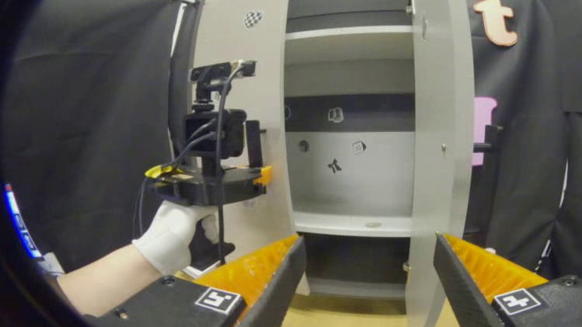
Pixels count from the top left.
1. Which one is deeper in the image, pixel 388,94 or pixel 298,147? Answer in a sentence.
When pixel 298,147 and pixel 388,94 are compared by camera distance, the farther is pixel 298,147.
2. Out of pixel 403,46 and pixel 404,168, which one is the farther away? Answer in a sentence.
Of the pair pixel 403,46 and pixel 404,168, the one farther out is pixel 404,168.
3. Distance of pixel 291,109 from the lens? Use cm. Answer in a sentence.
The camera sees pixel 291,109 at a depth of 67.5 cm.
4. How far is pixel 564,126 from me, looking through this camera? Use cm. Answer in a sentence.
Pixel 564,126 is at a depth of 40.2 cm.
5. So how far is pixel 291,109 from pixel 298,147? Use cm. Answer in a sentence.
The estimated distance from pixel 298,147 to pixel 291,109 is 12.1 cm.
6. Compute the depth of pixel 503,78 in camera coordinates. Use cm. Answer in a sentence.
Measured from the camera, pixel 503,78 is 47.1 cm away.
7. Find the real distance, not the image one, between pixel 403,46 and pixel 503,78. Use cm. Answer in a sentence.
Pixel 403,46 and pixel 503,78 are 38.5 cm apart.
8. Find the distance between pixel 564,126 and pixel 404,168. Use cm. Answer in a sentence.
The estimated distance from pixel 404,168 to pixel 564,126 is 58.6 cm.
